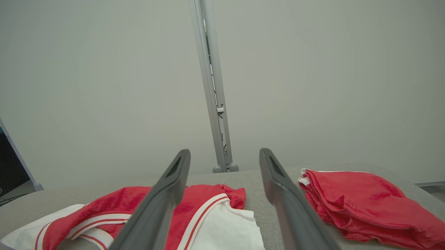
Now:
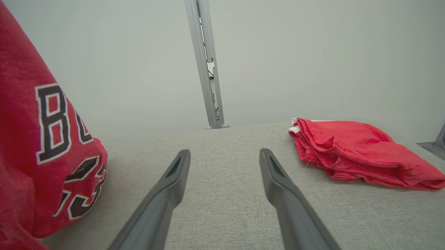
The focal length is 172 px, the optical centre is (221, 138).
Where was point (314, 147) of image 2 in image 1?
[326, 205]
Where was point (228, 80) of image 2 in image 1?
[236, 121]
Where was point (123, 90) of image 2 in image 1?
[137, 129]
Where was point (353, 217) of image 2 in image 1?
out of view
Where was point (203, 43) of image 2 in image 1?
[214, 90]
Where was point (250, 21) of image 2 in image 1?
[256, 70]
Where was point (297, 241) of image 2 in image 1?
on the gripper
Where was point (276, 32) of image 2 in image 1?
[281, 80]
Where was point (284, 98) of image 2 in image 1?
[290, 138]
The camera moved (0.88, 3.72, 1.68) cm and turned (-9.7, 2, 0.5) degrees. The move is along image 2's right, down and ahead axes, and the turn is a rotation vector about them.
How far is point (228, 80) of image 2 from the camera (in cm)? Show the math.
Match in image 1: (236, 121)
Lens distortion: small
Corrected for the turn = (236, 121) rotated by (9.7, -2, -0.5) degrees = (230, 91)
Disparity in y = 91 - 80 = 11 px
Pixels from centre = 91 - 138 = -47 px
Depth = (focal length × move down - pixels from centre × move ahead) / disparity = (172 × 3.72 - (-47) × 1.68) / 11 = (639.84 - (-78.96)) / 11 = 718.8 / 11 = 65.3 cm
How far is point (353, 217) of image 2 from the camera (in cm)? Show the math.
Match in image 1: out of view, so can't triangulate
Estimated depth ≈ 18.1 cm
